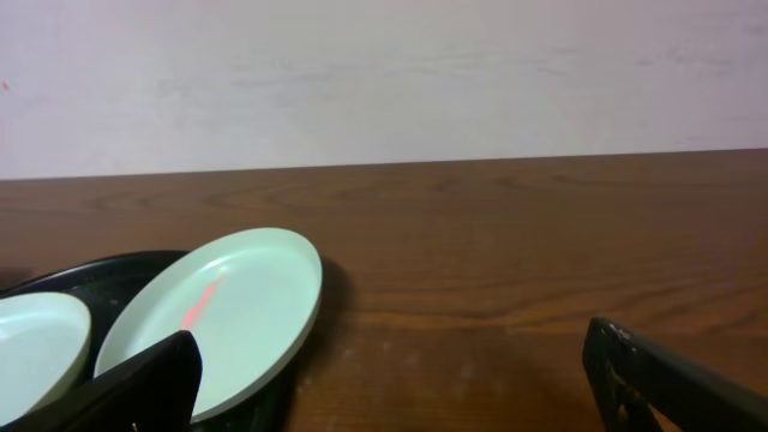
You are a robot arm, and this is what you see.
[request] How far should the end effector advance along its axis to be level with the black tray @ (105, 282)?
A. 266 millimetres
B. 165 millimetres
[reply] A. 266 millimetres
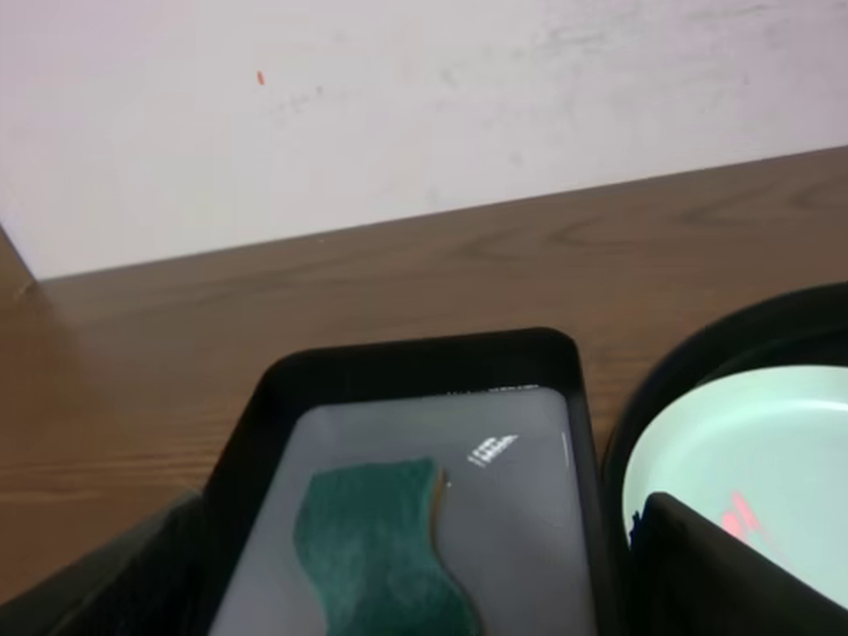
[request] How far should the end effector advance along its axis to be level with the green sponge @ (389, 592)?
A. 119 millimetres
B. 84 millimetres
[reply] B. 84 millimetres
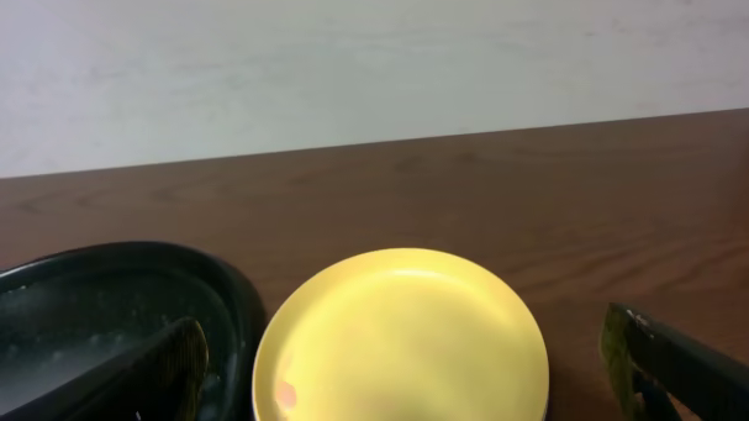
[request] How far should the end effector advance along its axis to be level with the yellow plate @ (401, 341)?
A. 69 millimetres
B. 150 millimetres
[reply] B. 150 millimetres
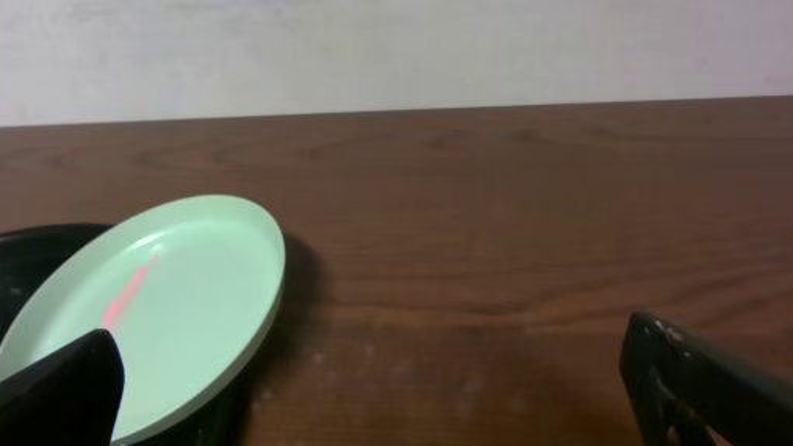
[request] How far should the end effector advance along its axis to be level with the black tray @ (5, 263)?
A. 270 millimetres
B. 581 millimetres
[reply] A. 270 millimetres
